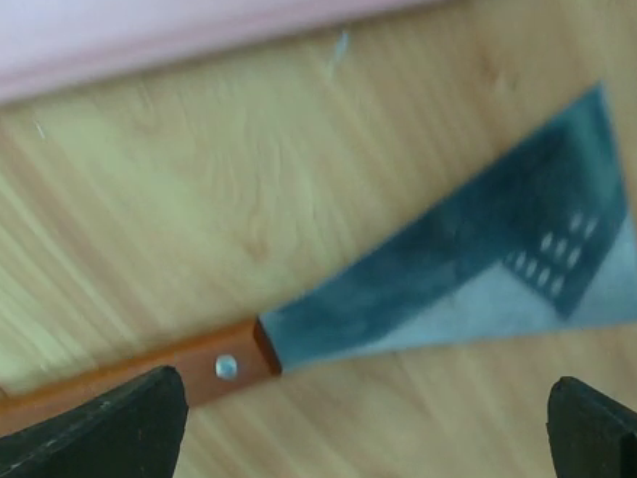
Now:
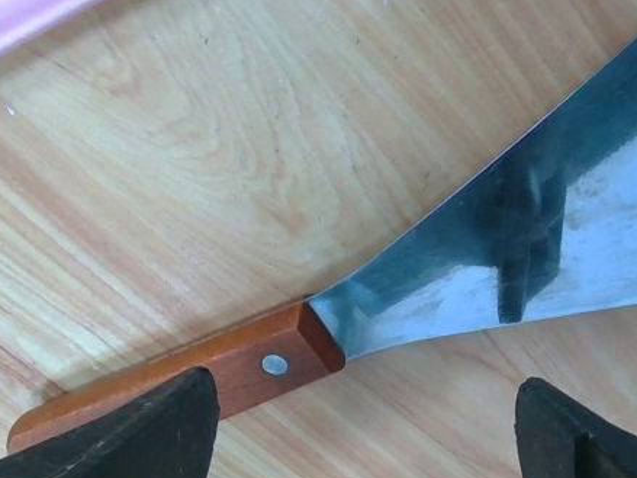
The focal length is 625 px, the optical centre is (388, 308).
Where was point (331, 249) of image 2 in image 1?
[284, 276]
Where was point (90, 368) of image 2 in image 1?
[40, 370]
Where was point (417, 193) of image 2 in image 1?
[356, 239]
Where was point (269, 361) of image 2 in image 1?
[222, 364]
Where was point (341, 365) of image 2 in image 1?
[279, 372]
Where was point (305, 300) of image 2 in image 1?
[256, 314]
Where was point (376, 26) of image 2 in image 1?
[347, 117]
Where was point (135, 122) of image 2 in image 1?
[147, 156]
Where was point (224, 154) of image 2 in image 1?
[214, 191]
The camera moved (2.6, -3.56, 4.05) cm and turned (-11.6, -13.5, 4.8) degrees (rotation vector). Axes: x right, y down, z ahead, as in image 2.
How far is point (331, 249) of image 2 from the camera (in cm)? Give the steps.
Same point in image 1: (284, 276)
Lens distortion: small
With the camera's turn undone = (284, 276) rotated by (11.6, 13.5, -4.8) degrees = (424, 150)
Disparity in y = 150 - 249 = -99 px
Pixels from centre = 150 - 308 = -158 px
Depth = (focal length * move down - pixels from centre * move ahead) / disparity = (625 * (-3.56) - (-158) * 4.05) / (-99) = (-2225 - (-639.9)) / (-99) = -1585.1 / (-99) = 16.0 cm
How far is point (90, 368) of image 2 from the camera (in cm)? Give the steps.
Same point in image 1: (40, 370)
Lens distortion: small
With the camera's turn undone = (40, 370) rotated by (11.6, 13.5, -4.8) degrees = (215, 263)
Disparity in x = 215 - 90 = 125 px
Pixels from centre = 215 - 388 = -173 px
Depth = (focal length * move right - pixels from centre * move ahead) / disparity = (625 * 2.6 - (-173) * 4.05) / 125 = (1625 - (-700.65)) / 125 = 2325.65 / 125 = 18.6 cm
